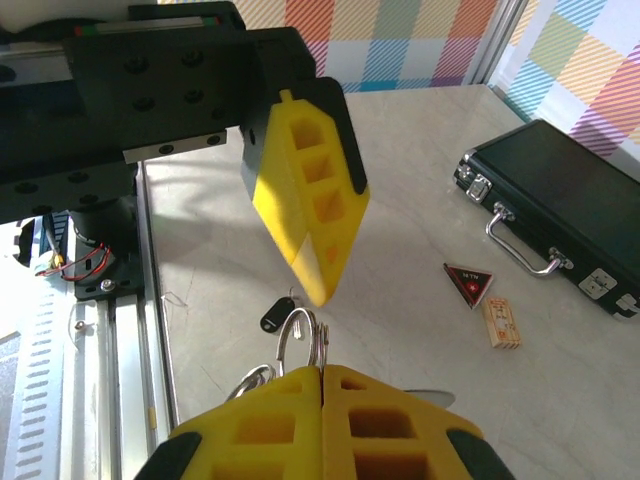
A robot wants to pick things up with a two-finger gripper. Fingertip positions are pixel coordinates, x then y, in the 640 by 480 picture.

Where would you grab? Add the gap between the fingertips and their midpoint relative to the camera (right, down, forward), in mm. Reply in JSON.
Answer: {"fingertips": [[467, 315], [529, 332]], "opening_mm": 76, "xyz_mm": [219, 99, 468]}

